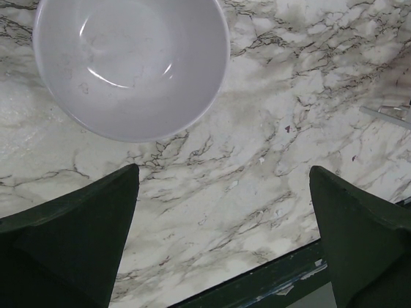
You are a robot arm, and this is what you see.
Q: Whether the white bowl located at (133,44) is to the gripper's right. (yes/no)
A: No
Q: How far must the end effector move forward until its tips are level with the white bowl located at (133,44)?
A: Roughly 0.102 m.
